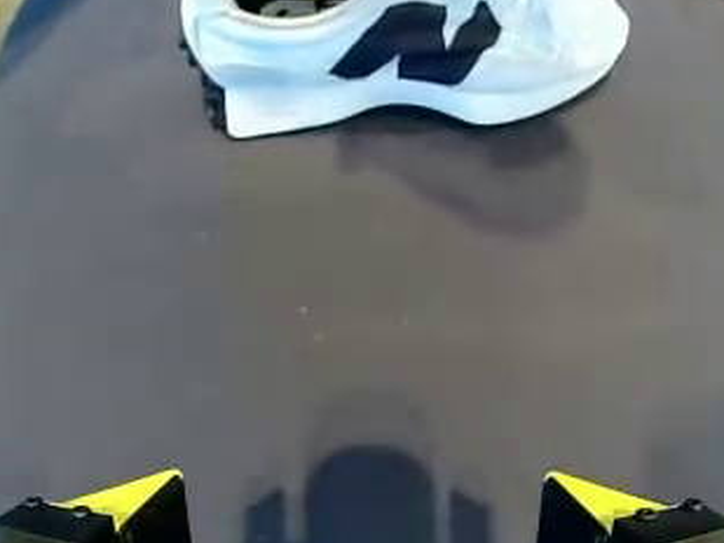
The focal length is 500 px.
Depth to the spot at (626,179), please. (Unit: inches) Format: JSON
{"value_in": 11.4}
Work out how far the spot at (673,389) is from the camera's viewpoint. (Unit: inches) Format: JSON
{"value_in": 9.7}
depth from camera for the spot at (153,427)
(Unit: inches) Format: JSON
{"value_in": 9.7}
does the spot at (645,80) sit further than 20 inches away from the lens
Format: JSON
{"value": false}
